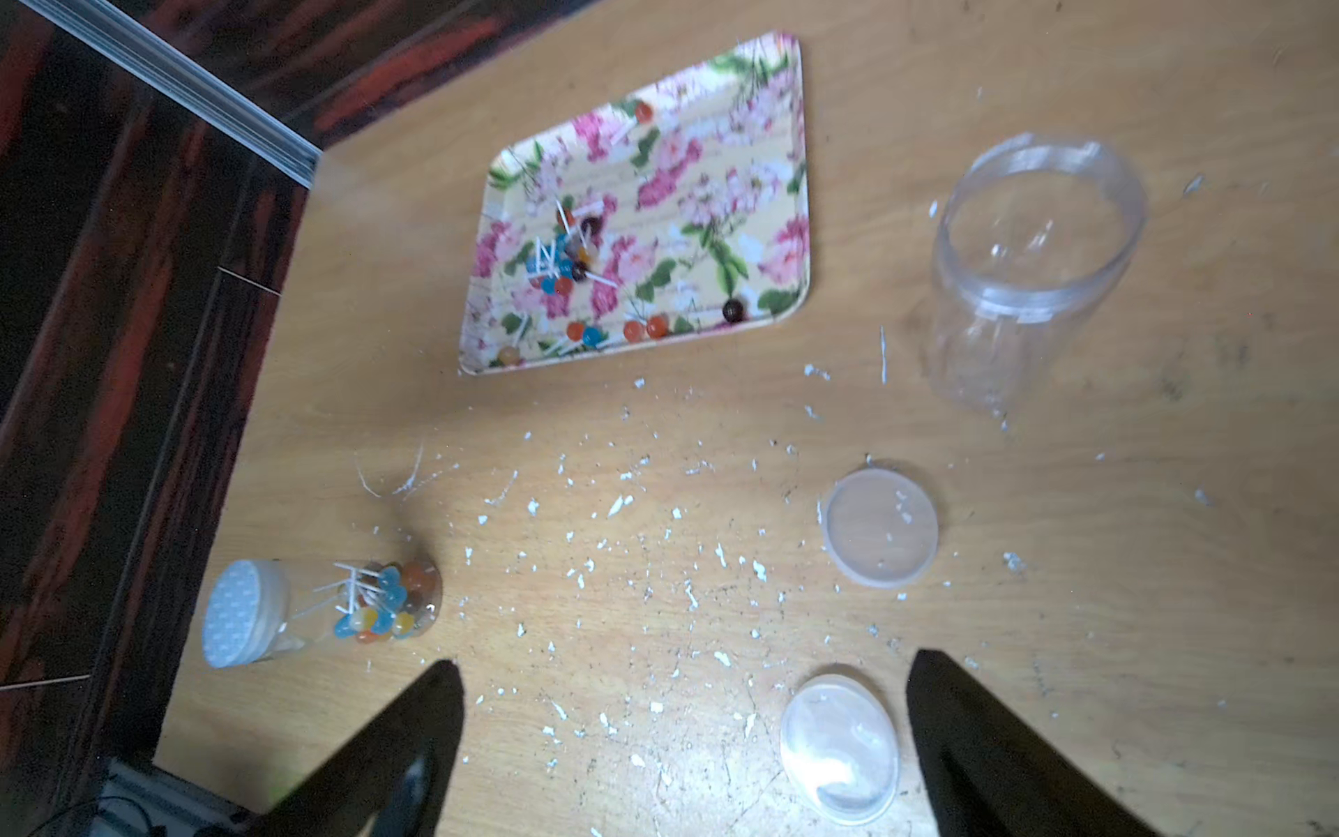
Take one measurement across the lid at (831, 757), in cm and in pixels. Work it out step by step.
True size ≈ 5.7 cm
Edges: (794, 784), (889, 716)
Apparent size = √((889 − 794)² + (784 − 716)²) = 117 px
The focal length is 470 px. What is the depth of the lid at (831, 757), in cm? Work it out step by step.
Distance = focal length × true size ÷ apparent size = 470 × 5.7 ÷ 117 = 22.9 cm
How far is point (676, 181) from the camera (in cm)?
35.8
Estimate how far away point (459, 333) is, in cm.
43.5
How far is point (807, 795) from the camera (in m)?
0.230
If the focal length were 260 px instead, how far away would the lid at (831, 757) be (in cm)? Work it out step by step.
Distance = focal length × true size ÷ apparent size = 260 × 5.7 ÷ 117 = 12.7 cm
